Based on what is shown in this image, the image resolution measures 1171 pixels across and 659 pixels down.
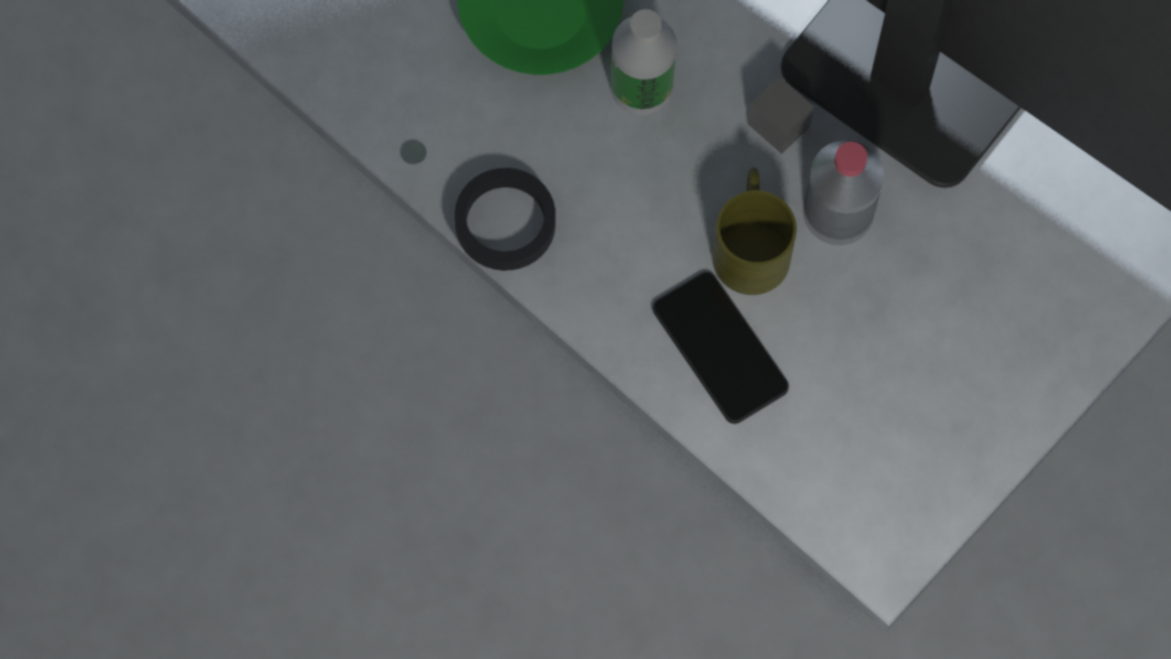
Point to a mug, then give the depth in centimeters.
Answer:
(754, 240), 301.9 centimeters

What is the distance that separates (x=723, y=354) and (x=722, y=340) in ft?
0.05

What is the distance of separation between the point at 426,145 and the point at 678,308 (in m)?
0.30

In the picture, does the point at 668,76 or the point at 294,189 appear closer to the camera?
the point at 668,76

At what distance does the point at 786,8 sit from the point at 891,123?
0.16 m

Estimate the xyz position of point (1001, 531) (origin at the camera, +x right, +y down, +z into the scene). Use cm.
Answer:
(48.7, 23.6, 361.7)

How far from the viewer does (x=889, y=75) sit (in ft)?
9.98

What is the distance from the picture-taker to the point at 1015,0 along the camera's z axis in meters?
2.80

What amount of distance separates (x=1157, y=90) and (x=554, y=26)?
0.64m

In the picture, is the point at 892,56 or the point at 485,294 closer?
the point at 892,56

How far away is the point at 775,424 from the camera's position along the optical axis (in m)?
2.96

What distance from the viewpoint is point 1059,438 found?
2.96 m

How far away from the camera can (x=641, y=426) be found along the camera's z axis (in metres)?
3.66

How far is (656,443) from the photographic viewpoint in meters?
3.65

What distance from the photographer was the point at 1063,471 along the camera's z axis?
3.64 m

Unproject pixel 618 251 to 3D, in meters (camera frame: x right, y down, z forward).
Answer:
(0.033, -0.076, 3.018)

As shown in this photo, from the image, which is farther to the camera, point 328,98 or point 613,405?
point 613,405

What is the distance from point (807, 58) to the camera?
121.17 inches
